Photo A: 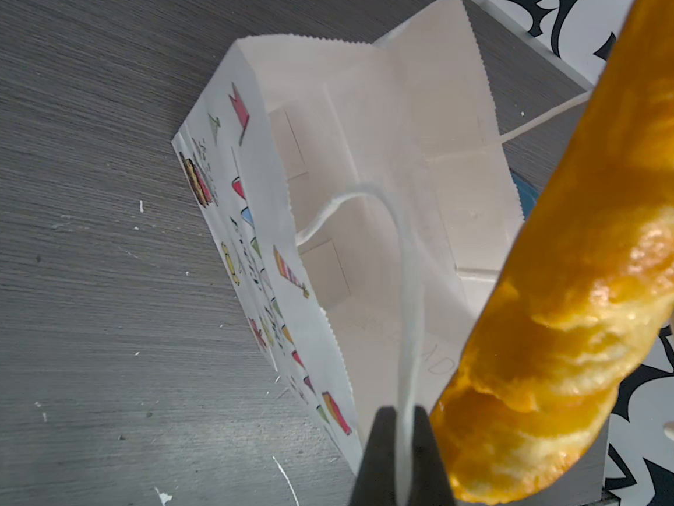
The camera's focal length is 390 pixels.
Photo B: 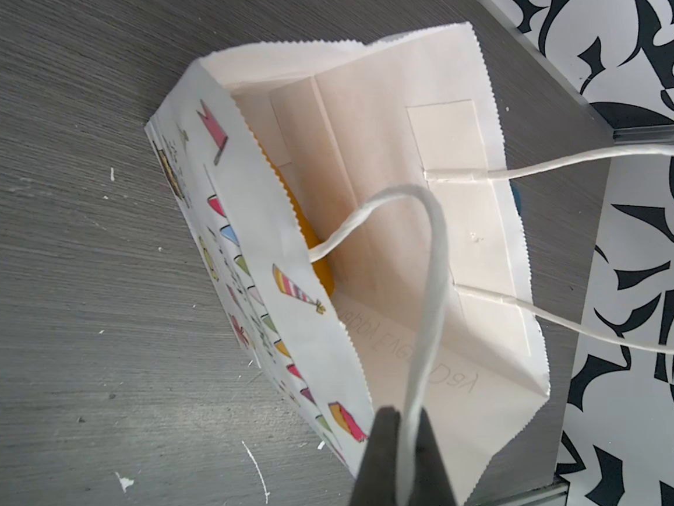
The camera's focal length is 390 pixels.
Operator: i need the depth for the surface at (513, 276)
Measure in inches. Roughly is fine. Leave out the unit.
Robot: 8
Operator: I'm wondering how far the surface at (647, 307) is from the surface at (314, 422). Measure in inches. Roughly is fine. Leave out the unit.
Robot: 33
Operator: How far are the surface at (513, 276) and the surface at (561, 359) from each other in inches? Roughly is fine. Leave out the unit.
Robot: 28
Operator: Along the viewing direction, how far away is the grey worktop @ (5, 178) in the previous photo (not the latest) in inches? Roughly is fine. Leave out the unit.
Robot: 13
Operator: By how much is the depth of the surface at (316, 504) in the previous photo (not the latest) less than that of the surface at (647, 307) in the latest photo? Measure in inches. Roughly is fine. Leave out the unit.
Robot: 10
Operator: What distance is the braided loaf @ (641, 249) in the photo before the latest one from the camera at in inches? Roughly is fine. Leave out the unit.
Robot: 3
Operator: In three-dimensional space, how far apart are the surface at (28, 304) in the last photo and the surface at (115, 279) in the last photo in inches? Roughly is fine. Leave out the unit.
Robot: 2
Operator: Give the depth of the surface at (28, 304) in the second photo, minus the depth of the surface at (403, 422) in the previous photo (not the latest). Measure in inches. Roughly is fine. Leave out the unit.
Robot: 10
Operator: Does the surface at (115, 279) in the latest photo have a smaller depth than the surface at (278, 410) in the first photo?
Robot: yes
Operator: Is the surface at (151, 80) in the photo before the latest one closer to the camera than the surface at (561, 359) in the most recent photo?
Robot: yes
